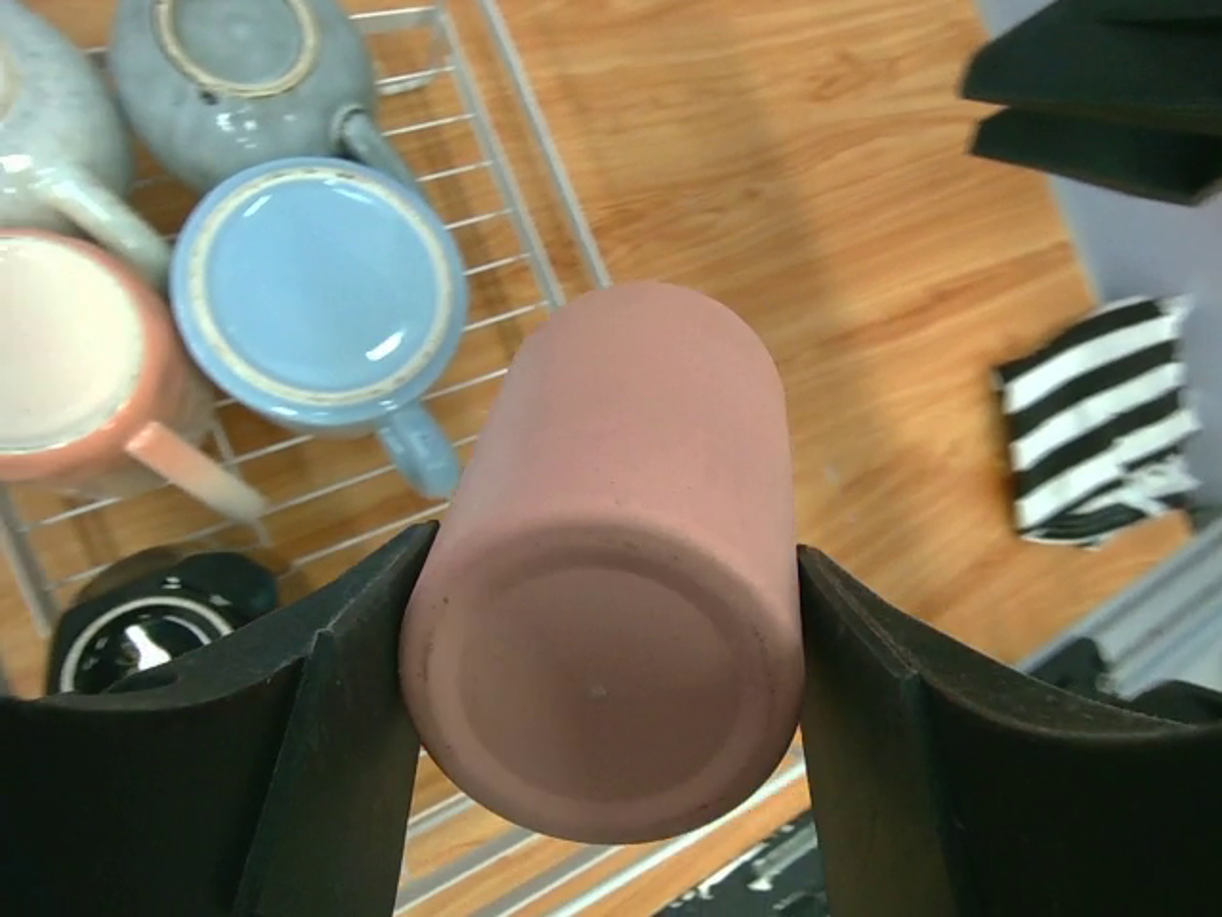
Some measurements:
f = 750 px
Edge to edge, the light blue mug @ [319, 295] spans 10.1cm.
The estimated depth of the pink cup @ [600, 654] from the camera is 10.5cm.
From the viewpoint of this photo, the light blue mug @ [319, 295] is 27.1cm away.
